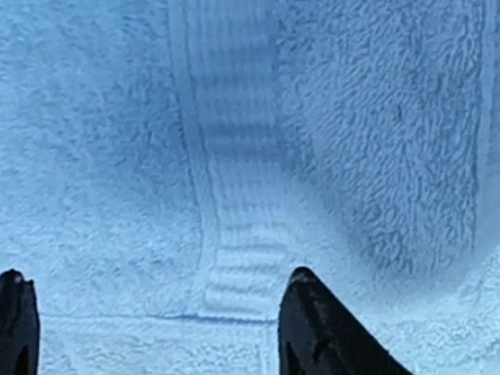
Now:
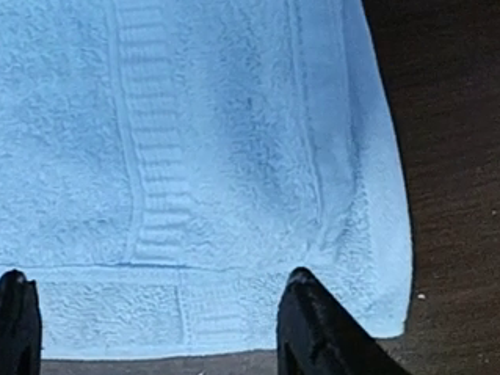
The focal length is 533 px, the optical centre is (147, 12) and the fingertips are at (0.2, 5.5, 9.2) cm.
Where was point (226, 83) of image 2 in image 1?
[365, 81]
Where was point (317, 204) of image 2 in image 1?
[474, 249]
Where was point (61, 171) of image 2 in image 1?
[96, 196]
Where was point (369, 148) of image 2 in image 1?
out of view
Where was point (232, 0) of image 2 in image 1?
out of view
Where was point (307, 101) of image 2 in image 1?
[493, 116]
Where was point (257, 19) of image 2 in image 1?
out of view
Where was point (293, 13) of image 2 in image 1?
out of view
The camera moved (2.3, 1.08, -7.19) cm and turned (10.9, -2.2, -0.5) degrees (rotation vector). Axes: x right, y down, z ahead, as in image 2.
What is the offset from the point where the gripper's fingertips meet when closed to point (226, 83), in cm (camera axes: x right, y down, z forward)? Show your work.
In image 1: (365, 81)
Lens distortion: large, but it mostly cancels out here
Without the rotation = (365, 81) rotated by (-10.9, 2.2, 0.5) degrees = (399, 192)
Parallax in x = 399 − 226 = 173 px
Pixels from centre = 399 − 147 = 252 px
Depth = (focal length × move right − pixels from centre × move ahead) ÷ parallax = (533 × 2.3 − 252 × (-7.19)) ÷ 173 = (1225.9 − (-1811.88)) ÷ 173 = 3037.78 ÷ 173 = 17.6 cm
Right of the camera = (x − centre x) × depth ÷ focal length = (226 − 147) × 17.6 ÷ 533 = 2.6 cm
Down from the camera = (y − centre y) × depth ÷ focal length = (83 − 12) × 17.6 ÷ 533 = 2.3 cm
From the fingertips = (right, down, depth) − fingertips = (2.6, 2.3, 17.6) − (0.2, 5.5, 9.2) = (2.4, -3.2, 8.4) cm
Between the fingers? no
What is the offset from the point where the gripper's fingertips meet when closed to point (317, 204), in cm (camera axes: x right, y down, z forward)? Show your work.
In image 1: (474, 249)
Lens distortion: too large to triangulate
Estimated depth ≈ 15.9 cm
Right of the camera ≈ 5.5 cm
Down from the camera ≈ 6.2 cm
From the fingertips = (right, down, depth) − fingertips = (5.5, 6.2, 15.9) − (0.2, 5.5, 9.2) = (5.3, 0.7, 6.7) cm
Between the fingers? no
